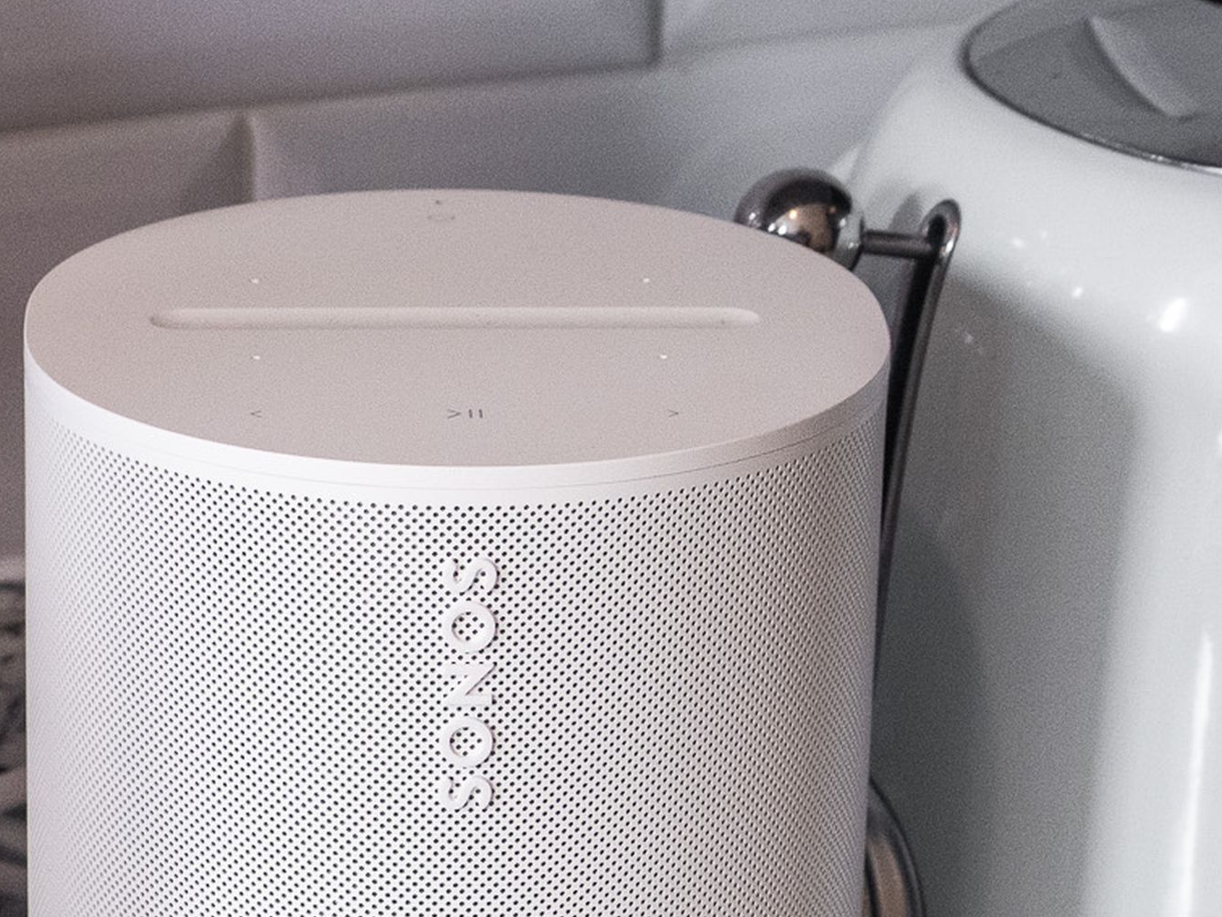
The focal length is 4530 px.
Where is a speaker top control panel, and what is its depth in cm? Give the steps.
Pixel: (457, 337)
Edges: (27, 330), (886, 343)
Span in pixels = sqrt((886 - 27)^2 + (343 - 330)^2) = 859 px
Real span ≈ 12.2 cm
Depth = focal length * real span / span in pixels = 4530 * 12.2 / 859 = 64.3 cm
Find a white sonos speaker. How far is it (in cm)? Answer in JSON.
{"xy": [446, 897], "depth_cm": 62.3}
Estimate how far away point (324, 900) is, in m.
0.627
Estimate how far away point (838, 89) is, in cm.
85.5
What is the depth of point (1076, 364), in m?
0.684
